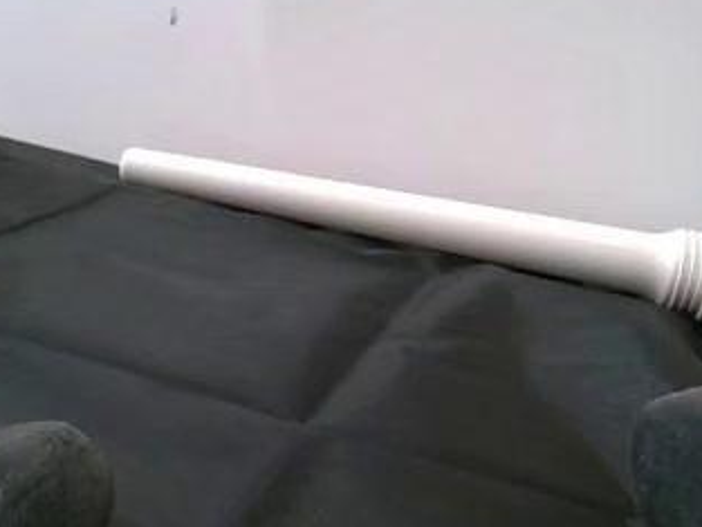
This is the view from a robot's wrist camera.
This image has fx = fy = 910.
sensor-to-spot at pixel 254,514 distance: 22.8 cm
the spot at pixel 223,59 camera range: 68.4 cm
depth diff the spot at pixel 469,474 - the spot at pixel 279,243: -22.4 cm
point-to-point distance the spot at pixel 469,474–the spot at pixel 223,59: 47.5 cm
